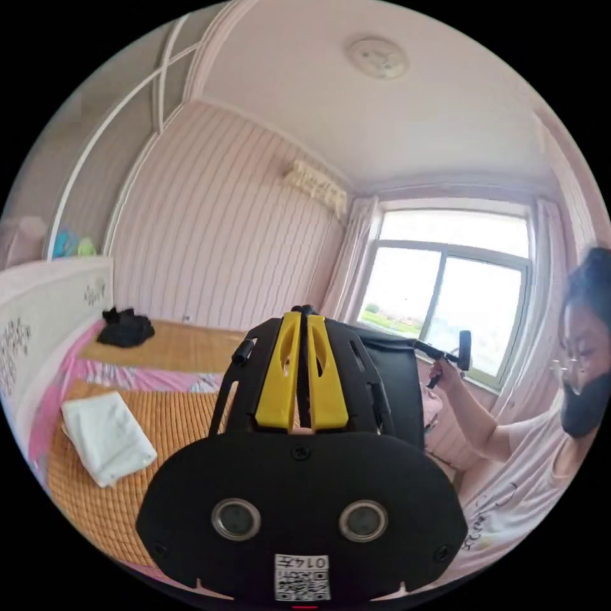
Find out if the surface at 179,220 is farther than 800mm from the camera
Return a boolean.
True

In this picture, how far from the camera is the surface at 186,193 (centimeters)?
138.8cm

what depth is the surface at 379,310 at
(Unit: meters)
2.590m

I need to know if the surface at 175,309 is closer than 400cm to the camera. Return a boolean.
True

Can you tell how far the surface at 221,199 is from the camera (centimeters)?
163.3cm

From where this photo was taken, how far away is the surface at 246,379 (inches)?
2.9in

